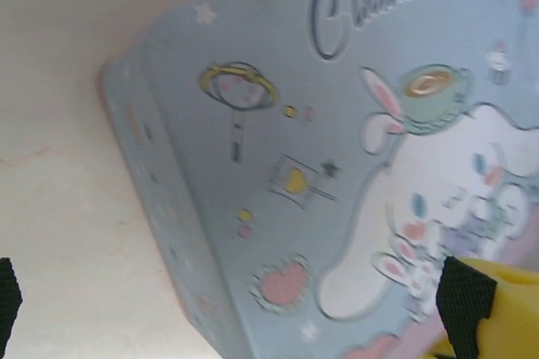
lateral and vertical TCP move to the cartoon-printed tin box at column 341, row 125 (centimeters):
right by 3.4 / up by 1.5
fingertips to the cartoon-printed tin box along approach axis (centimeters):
4.4
